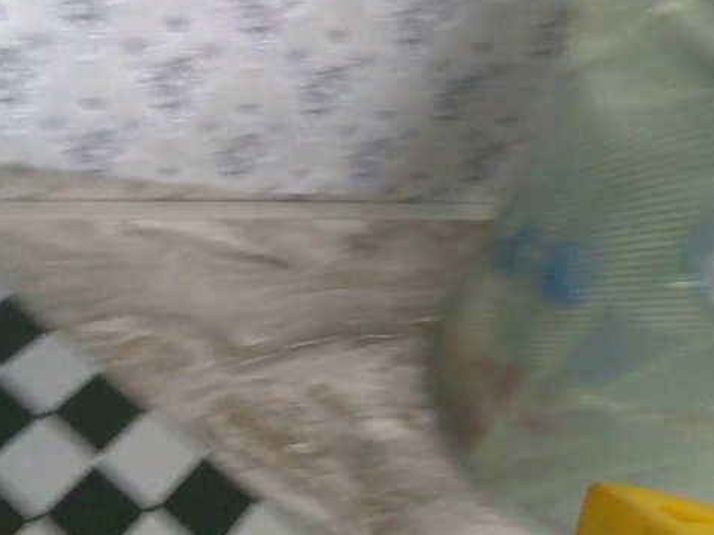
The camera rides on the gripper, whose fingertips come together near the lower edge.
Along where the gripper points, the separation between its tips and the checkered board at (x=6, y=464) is 6.6 inches.
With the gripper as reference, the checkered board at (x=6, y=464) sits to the left.
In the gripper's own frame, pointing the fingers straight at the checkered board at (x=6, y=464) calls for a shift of 5.5 inches to the left and 5.4 inches down.
